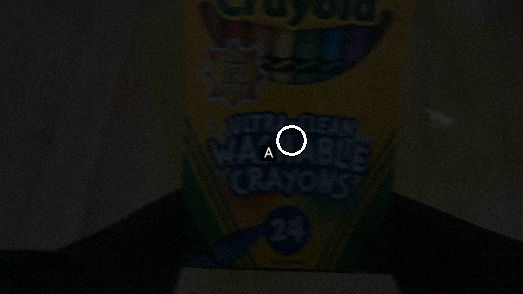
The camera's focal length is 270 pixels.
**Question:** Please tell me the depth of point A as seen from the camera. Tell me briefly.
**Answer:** Somewhere near 3.3 in.

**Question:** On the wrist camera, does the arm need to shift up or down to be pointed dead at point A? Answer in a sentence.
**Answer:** It's up.

